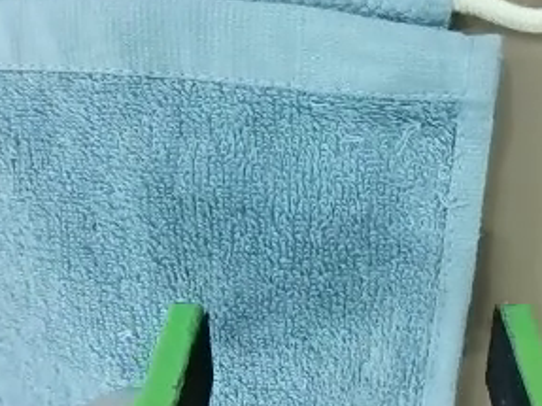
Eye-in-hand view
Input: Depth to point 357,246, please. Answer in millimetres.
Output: 154 mm.
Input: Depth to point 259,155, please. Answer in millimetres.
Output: 154 mm.
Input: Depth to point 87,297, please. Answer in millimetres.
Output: 180 mm.
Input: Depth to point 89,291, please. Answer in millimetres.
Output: 180 mm.
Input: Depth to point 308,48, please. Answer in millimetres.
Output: 143 mm.
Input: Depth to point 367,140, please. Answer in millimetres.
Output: 147 mm.
